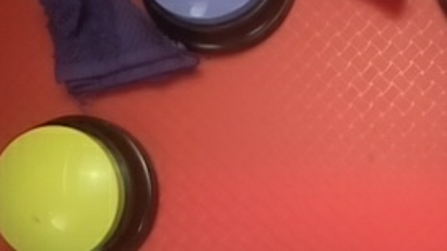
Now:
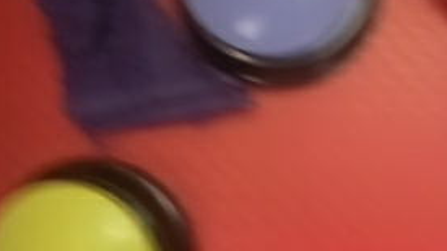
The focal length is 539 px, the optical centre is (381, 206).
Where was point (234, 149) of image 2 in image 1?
[188, 104]
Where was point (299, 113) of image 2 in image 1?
[238, 73]
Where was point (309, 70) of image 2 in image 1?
[244, 39]
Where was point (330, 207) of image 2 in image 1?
[265, 146]
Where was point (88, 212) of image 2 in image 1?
[69, 144]
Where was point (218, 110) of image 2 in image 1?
[173, 71]
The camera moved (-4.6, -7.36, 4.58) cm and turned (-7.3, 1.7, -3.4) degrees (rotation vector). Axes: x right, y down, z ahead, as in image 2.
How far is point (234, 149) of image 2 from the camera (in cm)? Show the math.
Match in image 1: (188, 104)
Lens distortion: small
Without the rotation = (188, 104) rotated by (7.3, -1.7, 3.4) degrees = (171, 17)
Shift in y = 17 − 149 = -132 px
Pixels from centre = 17 − 206 = -189 px
Depth = (focal length × move down − pixels from centre × move ahead) ÷ shift = (539 × (-7.36) − (-189) × 4.58) ÷ (-132) = (-3967.04 − (-865.62)) ÷ (-132) = -3101.42 ÷ (-132) = 23.5 cm
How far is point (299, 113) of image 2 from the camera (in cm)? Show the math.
Match in image 1: (238, 73)
Lens distortion: small
Without the rotation = (238, 73) rotated by (7.3, -1.7, 3.4) degrees = (225, -13)
Shift in y = -13 − 113 = -126 px
Pixels from centre = -13 − 206 = -219 px
Depth = (focal length × move down − pixels from centre × move ahead) ÷ shift = (539 × (-7.36) − (-219) × 4.58) ÷ (-126) = (-3967.04 − (-1003.02)) ÷ (-126) = -2964.02 ÷ (-126) = 23.5 cm
